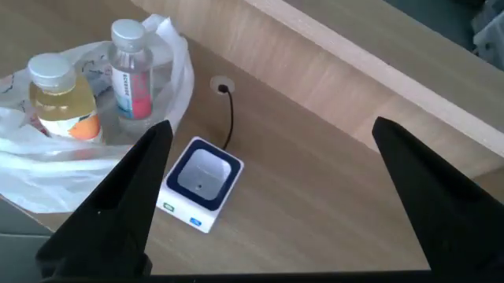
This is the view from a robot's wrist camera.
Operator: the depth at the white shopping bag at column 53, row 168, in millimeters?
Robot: 318 millimeters
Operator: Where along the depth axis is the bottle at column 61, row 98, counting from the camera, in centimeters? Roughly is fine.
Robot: 31 centimeters
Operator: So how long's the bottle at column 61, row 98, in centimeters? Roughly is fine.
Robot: 10 centimeters
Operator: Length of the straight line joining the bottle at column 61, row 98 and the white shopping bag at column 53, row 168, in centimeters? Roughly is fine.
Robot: 9 centimeters
